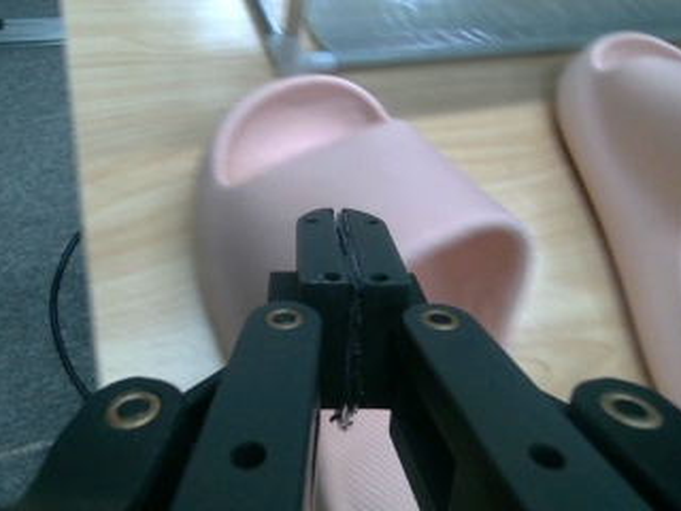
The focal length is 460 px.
Of the pair the spot at (26, 320) and the spot at (362, 94), the one farther out is the spot at (26, 320).
The estimated depth of the spot at (656, 128) from the camera is 24 cm.
The range from the camera to the spot at (607, 69) is 28 cm.
The picture puts the spot at (482, 67) at a depth of 32 cm.
Relative to the camera, the spot at (145, 126) sits at a depth of 23 cm.
